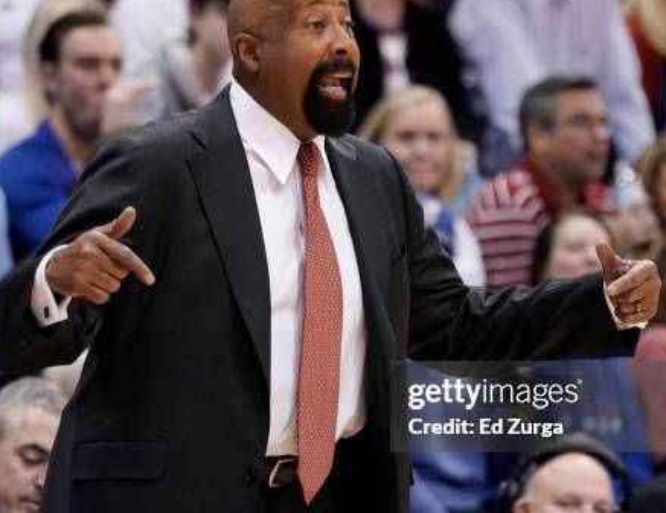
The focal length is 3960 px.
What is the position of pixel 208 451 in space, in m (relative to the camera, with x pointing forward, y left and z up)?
(6.31, 0.20, -0.31)

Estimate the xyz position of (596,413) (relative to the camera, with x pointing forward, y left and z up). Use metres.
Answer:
(7.05, -0.47, -0.28)

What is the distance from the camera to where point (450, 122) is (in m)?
15.6

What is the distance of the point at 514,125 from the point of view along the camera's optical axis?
17.7 meters

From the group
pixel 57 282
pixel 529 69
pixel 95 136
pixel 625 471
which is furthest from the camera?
pixel 529 69

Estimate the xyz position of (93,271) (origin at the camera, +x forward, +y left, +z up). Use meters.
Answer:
(5.99, 0.36, -0.02)

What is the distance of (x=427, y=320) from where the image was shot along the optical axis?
7.29 m

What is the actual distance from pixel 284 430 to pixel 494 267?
28.1 feet

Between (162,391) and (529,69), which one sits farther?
(529,69)

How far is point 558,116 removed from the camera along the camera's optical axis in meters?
15.8

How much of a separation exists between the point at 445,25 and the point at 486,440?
11.4m

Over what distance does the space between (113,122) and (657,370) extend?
7.56 m

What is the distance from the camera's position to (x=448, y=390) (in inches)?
267

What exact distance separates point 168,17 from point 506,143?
1688mm

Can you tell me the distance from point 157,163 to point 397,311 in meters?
0.58

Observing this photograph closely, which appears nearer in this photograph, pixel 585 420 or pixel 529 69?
pixel 585 420

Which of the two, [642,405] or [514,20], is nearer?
[642,405]

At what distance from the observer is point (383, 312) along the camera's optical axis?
6.70 meters

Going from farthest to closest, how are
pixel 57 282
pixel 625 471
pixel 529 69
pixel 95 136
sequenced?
pixel 529 69 → pixel 95 136 → pixel 625 471 → pixel 57 282

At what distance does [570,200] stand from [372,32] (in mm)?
1841

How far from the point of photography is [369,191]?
703 centimetres

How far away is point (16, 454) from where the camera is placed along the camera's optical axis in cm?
1023

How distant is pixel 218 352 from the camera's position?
20.9 ft
